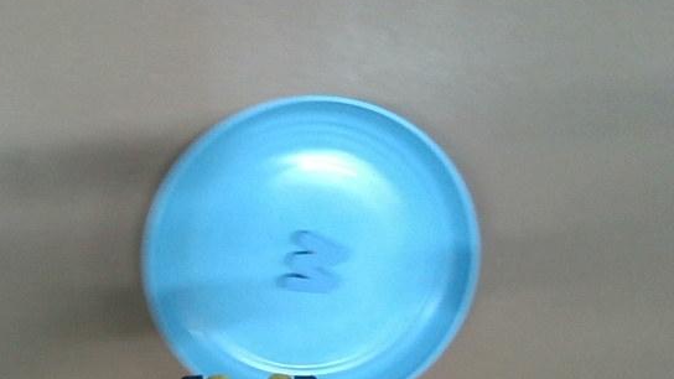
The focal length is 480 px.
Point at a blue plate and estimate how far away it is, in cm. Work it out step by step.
Pixel: (311, 240)
Edges: (145, 237), (477, 267)
Span in the image = sqrt((477 - 145)^2 + (267 - 237)^2) = 333 px
Physical span: about 19.9 cm
Depth = focal length * physical span / span in the image = 480 * 19.9 / 333 = 28.7 cm
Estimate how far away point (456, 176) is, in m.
0.278
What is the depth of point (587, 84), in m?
0.295
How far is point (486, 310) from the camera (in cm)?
32.4
